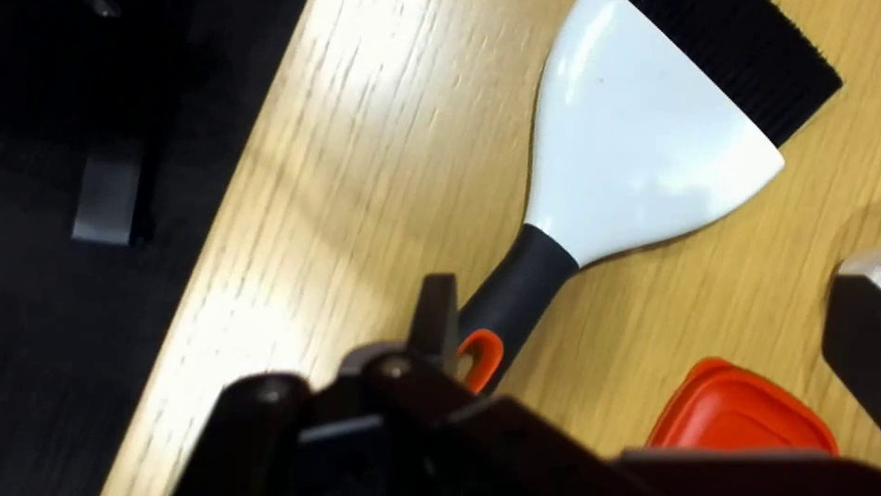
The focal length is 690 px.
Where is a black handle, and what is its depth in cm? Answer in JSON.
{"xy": [503, 310], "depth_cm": 34.1}
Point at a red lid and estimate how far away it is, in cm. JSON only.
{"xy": [732, 413], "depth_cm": 38.9}
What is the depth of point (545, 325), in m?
0.37
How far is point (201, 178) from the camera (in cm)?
109.5
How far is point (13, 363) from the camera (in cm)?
99.9
